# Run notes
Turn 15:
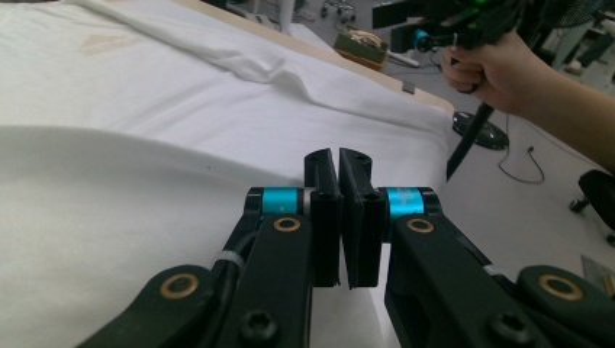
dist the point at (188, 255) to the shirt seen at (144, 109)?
~16.3 centimetres.
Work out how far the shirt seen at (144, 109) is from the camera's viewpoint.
~28.2 centimetres.
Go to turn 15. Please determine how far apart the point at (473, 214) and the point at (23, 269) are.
~147.5 centimetres.
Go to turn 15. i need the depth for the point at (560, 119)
~31.4 centimetres.
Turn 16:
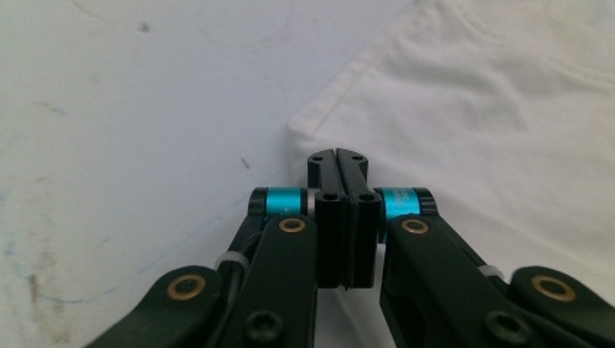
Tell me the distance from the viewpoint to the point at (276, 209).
~8.7 centimetres.
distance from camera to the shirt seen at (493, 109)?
~12.4 centimetres.
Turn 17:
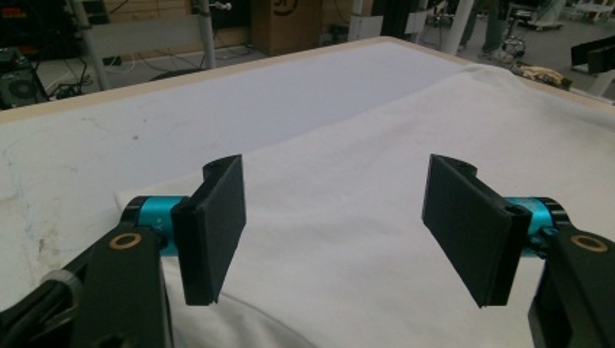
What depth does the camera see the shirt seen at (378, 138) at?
~32.1 centimetres.
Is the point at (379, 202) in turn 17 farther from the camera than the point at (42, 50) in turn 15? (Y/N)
N.
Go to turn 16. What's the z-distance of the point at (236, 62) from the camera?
~14.7 centimetres.
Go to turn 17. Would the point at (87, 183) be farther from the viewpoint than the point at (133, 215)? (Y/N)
Y.
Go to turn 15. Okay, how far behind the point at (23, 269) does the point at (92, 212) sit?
~3.3 centimetres.
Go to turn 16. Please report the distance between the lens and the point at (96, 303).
~10.8 centimetres.
